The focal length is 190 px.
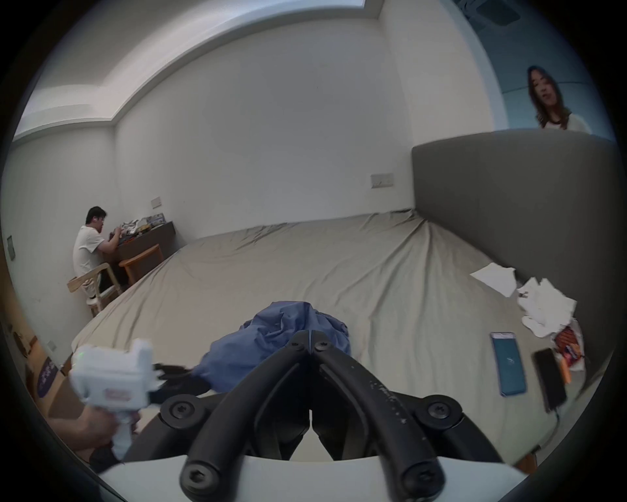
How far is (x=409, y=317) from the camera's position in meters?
0.399

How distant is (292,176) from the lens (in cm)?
130.3

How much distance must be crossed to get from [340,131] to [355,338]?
1.303 m

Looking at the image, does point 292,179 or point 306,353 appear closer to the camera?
point 306,353

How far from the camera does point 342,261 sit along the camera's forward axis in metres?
0.727

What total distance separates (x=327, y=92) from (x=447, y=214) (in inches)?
45.68

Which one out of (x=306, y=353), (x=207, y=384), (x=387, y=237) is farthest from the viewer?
(x=387, y=237)

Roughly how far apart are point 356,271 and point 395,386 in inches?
16.87

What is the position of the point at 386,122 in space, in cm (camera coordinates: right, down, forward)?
(53.3, -94.4, 107.2)

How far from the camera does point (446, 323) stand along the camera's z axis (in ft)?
1.143

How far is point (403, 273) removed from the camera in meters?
0.576

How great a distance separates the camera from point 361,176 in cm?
125.9

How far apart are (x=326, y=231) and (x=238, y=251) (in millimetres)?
536

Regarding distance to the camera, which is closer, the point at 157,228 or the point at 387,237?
the point at 387,237

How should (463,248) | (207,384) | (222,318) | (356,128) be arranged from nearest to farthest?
(207,384)
(222,318)
(463,248)
(356,128)

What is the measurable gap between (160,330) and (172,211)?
4.959 feet

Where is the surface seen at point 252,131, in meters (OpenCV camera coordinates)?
(-0.467, -0.917, 1.175)

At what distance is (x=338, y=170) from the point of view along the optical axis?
1.258 m

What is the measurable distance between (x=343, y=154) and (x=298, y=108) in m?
0.493

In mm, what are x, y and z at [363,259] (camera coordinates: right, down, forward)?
(198, 31, 717)

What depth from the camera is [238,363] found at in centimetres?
25.1

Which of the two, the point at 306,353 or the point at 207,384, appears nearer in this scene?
the point at 306,353

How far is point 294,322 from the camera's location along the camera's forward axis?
0.348 m
